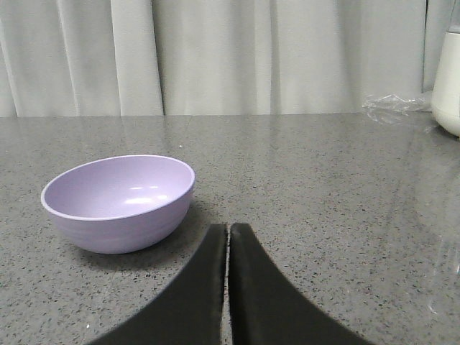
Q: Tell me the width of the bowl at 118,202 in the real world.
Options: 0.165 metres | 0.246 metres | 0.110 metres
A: 0.110 metres
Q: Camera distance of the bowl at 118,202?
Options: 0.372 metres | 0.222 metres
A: 0.372 metres
